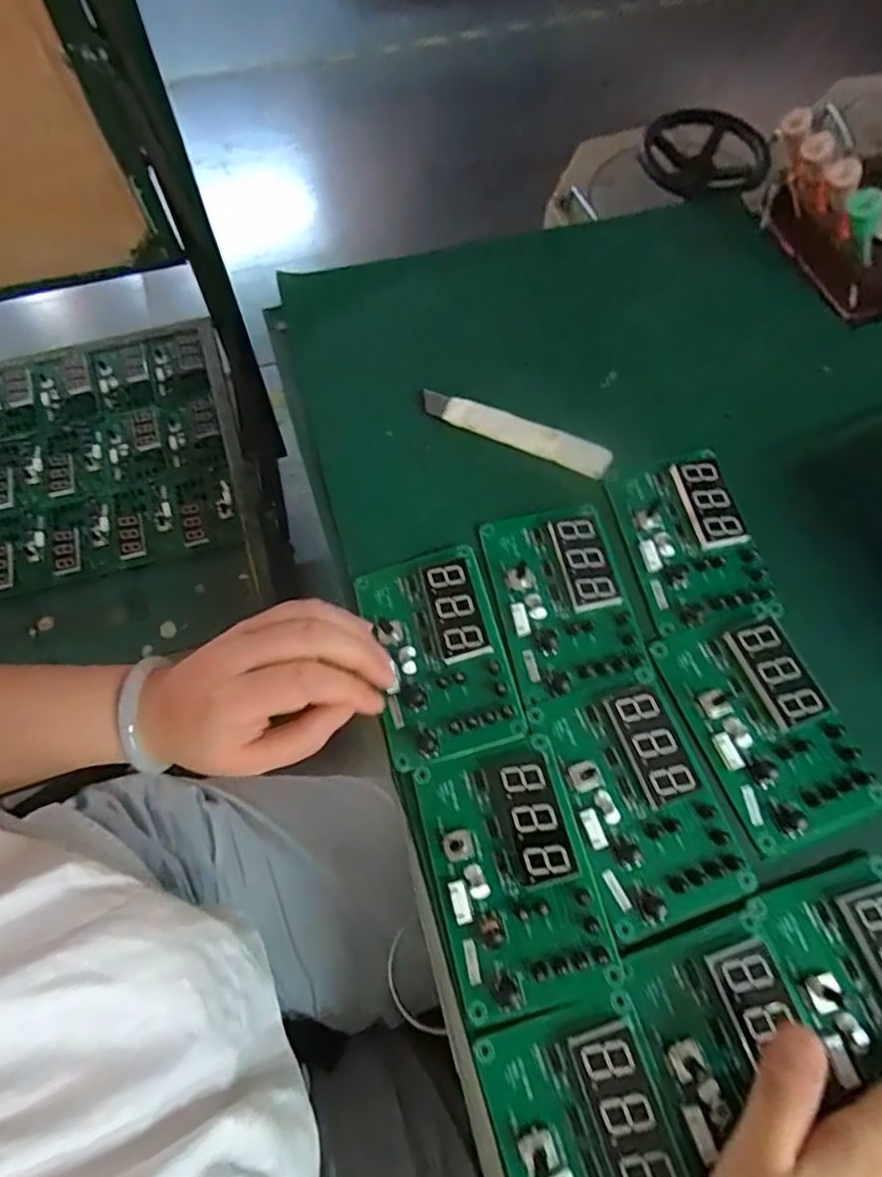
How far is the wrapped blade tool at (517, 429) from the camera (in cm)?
42.1
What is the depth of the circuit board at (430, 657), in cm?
35.4
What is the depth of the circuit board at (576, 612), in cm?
36.3
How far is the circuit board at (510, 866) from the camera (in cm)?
30.6
